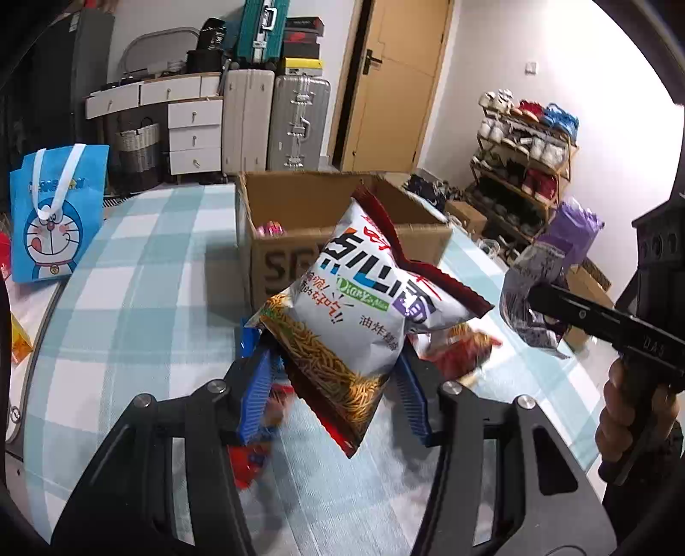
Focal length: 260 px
Estimate how far from the lens the surface at (141,200) is.
[A] 0.526 metres [B] 0.847 metres
[A]

What's the depth of the open cardboard box at pixel (278,257) in this frame?
[A] 0.396 metres [B] 0.251 metres
[B]

For the surface at (346,203) and the surface at (335,336), how much farther from the camera is the first?
[A] 0.371 metres [B] 0.634 metres [C] 1.083 metres
[A]

i need the depth for the surface at (494,127)
[A] 1.556 metres [B] 2.633 metres
[A]

farther from camera: the surface at (501,372) than the surface at (359,55)?
[A] No [B] Yes
[A]

Distance of the surface at (345,354) from the lens?
[A] 0.160 metres [B] 0.091 metres
[B]

